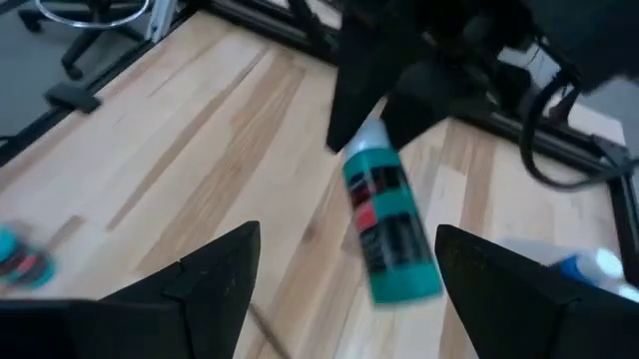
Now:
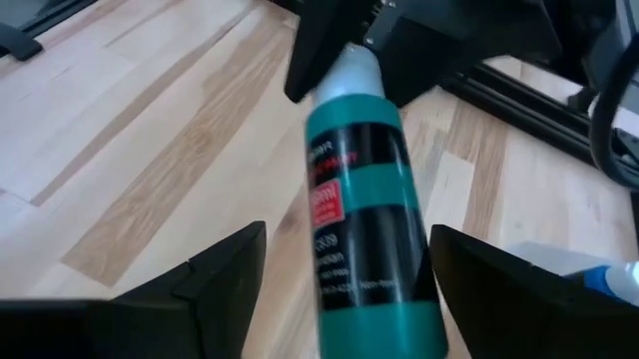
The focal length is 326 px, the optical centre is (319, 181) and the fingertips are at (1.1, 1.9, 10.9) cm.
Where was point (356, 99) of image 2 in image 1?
[373, 151]
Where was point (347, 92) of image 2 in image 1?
[368, 147]
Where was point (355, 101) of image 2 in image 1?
[373, 153]
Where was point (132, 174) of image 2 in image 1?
[181, 200]
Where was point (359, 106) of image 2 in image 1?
[376, 156]
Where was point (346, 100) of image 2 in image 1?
[368, 152]
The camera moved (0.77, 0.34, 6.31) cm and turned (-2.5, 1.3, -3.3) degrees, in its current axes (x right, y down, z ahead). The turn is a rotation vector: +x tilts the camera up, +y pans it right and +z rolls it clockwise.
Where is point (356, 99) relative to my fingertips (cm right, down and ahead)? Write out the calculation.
In image 1: (373, 151)
Lens distortion: small
Corrected for the turn = (373, 151) rotated by (2.5, -1.3, 3.3) degrees = (368, 140)
Parallax in y = 140 - 99 = 41 px
Pixels from centre = 140 - 181 = -41 px
Depth = (focal length · move down - pixels from centre · move ahead) / parallax = (326 · 0.34 - (-41) · 6.31) / 41 = (110.84 - (-258.71)) / 41 = 369.55 / 41 = 9.0 cm
Right of the camera = (x - centre x) · depth / focal length = (356 - 319) · 9.0 / 326 = 1.0 cm
Down from the camera = (y - centre y) · depth / focal length = (99 - 181) · 9.0 / 326 = -2.3 cm
From the fingertips = (right, down, depth) - fingertips = (1.0, -2.3, 9.0) - (1.1, 1.9, 10.9) = (-0.1, -4.2, -1.9) cm
If I closed now, would that point be between the fingertips? no
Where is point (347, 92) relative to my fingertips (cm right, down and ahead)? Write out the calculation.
In image 1: (368, 147)
Lens distortion: small
Corrected for the turn = (368, 147) rotated by (2.5, -1.3, 3.3) degrees = (363, 135)
Parallax in y = 135 - 92 = 43 px
Pixels from centre = 135 - 181 = -46 px
Depth = (focal length · move down - pixels from centre · move ahead) / parallax = (326 · 0.34 - (-46) · 6.31) / 43 = (110.84 - (-290.26)) / 43 = 401.1 / 43 = 9.3 cm
Right of the camera = (x - centre x) · depth / focal length = (347 - 319) · 9.3 / 326 = 0.8 cm
Down from the camera = (y - centre y) · depth / focal length = (92 - 181) · 9.3 / 326 = -2.5 cm
From the fingertips = (right, down, depth) - fingertips = (0.8, -2.5, 9.3) - (1.1, 1.9, 10.9) = (-0.3, -4.4, -1.6) cm
If I closed now, would that point be between the fingertips? no
